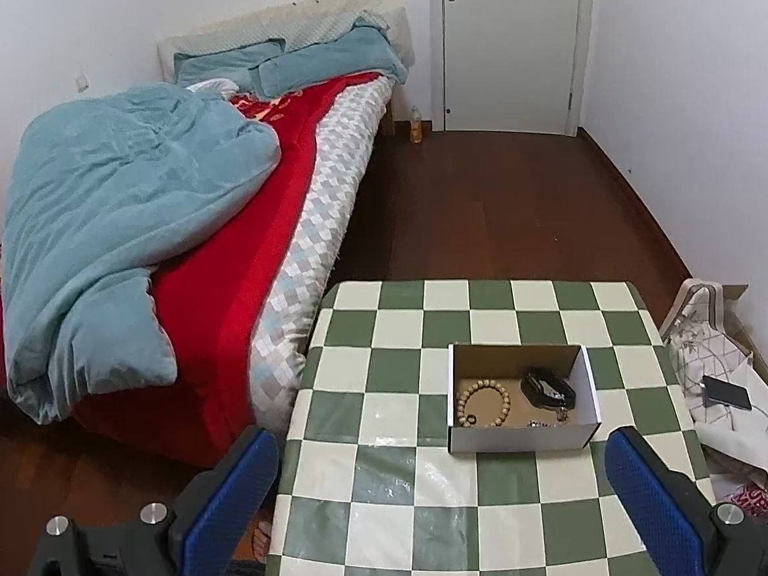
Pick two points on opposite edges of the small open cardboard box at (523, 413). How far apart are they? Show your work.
Actual size ≈ 14.1 cm
Opposite edges: (523, 345), (523, 452)
Size in the image = 452 - 345 = 107 px
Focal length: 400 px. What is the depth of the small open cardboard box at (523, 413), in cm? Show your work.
Depth = focal length · actual size / size in the image = 400 · 14.1 / 107 = 52.7 cm
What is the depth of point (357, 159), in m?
1.147
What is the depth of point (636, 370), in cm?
56.8
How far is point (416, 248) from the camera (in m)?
1.509
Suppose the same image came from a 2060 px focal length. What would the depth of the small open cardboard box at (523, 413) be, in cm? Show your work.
Depth = focal length · actual size / size in the image = 2060 · 14.1 / 107 = 271.5 cm
